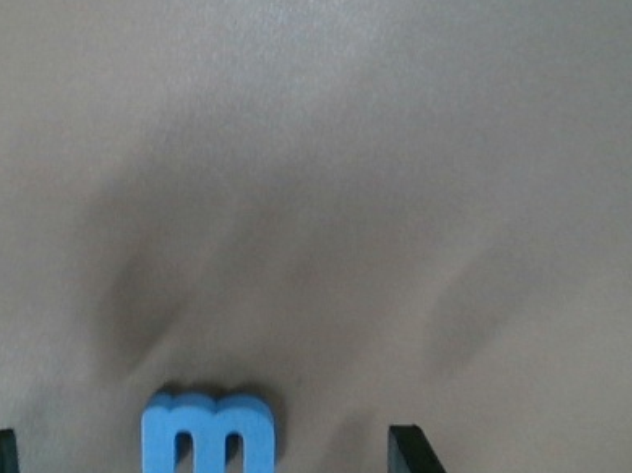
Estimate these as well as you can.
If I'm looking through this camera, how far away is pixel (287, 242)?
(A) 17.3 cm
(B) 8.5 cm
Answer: (A) 17.3 cm
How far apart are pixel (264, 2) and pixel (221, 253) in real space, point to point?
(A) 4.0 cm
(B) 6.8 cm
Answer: (B) 6.8 cm
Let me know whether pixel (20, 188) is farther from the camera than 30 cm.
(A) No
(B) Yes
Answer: (A) No
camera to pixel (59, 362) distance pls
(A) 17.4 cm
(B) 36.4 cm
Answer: (A) 17.4 cm
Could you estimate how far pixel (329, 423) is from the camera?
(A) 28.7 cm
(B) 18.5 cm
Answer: (B) 18.5 cm
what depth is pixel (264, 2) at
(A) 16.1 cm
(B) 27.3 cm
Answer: (A) 16.1 cm
